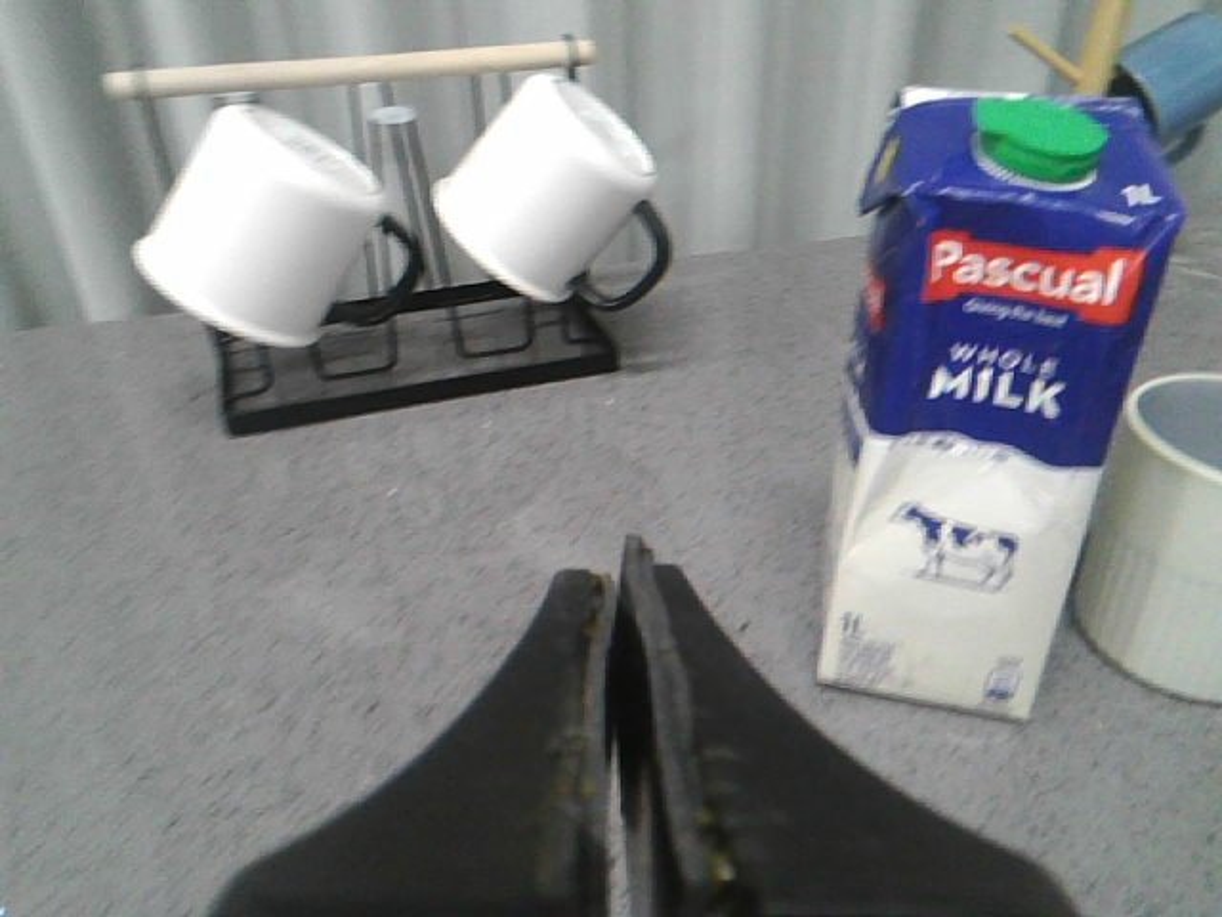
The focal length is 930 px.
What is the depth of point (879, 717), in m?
0.341
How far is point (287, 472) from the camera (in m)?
0.483
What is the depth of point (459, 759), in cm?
7.4
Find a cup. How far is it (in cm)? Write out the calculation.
Position in the image: (1148, 587)
Edges: (1146, 384), (1146, 681)
Size in pixels = 681 - 384 = 297 px
Physical size ~ 10.8 cm
Distance = focal length * physical size / size in pixels = 930 * 10.8 / 297 = 33.8 cm
